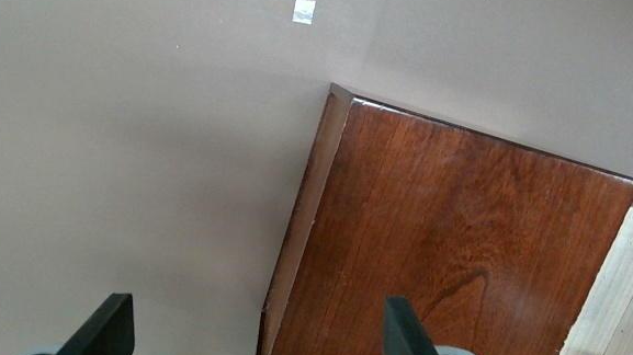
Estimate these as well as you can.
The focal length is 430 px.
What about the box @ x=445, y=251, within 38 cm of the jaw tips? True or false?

true

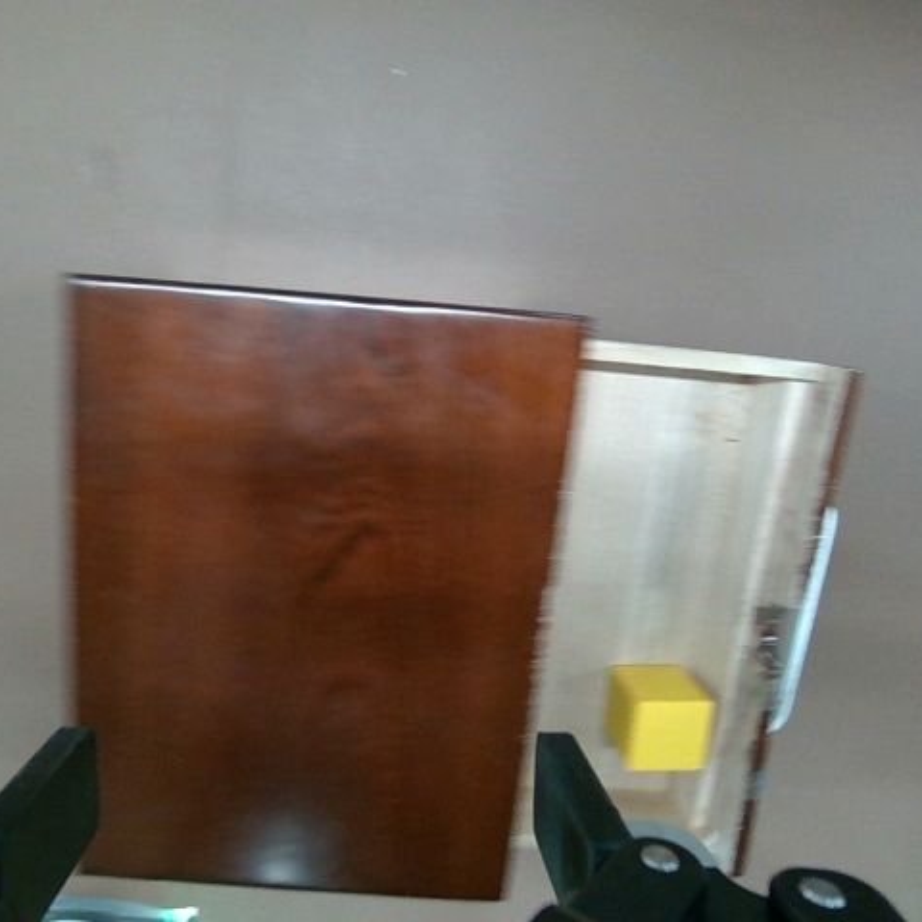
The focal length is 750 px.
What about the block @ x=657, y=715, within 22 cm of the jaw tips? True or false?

false

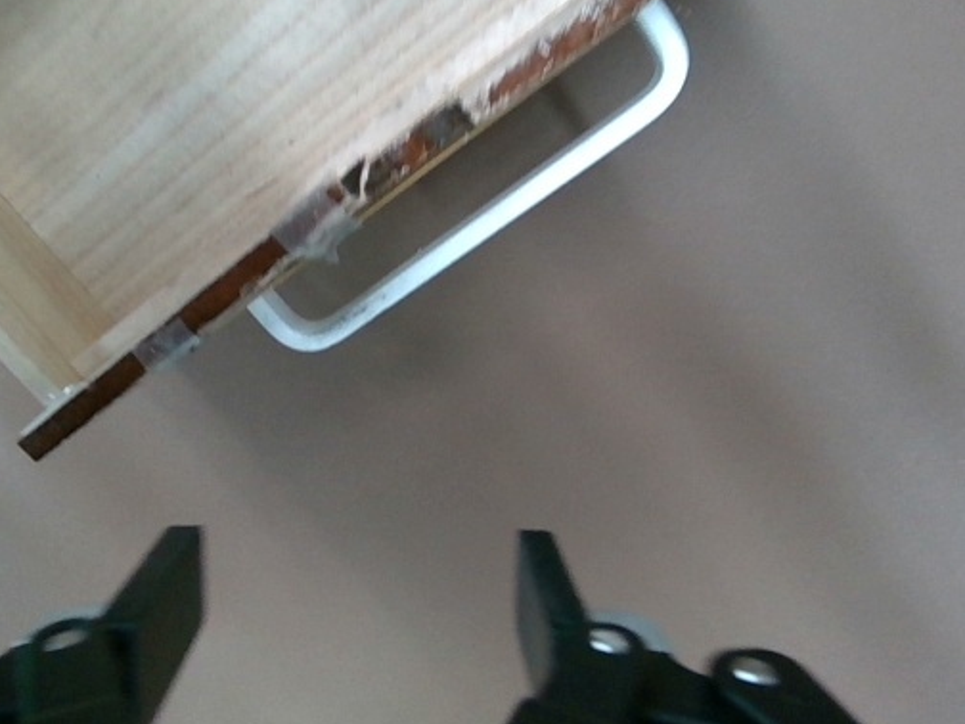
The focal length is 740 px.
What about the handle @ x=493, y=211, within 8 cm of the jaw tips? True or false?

false

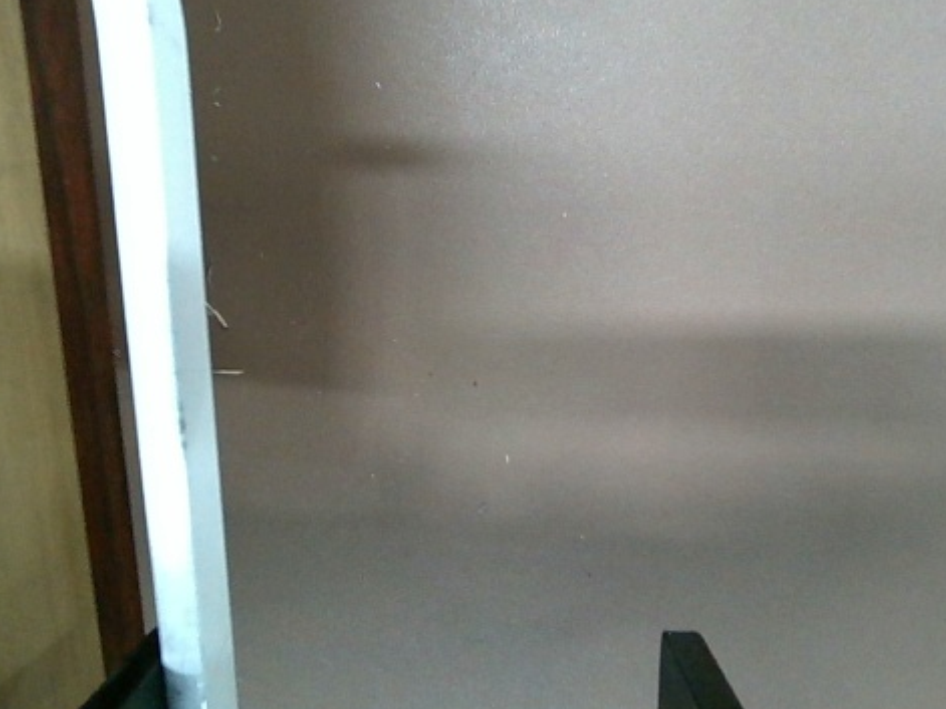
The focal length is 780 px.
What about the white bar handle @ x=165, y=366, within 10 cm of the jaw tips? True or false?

true

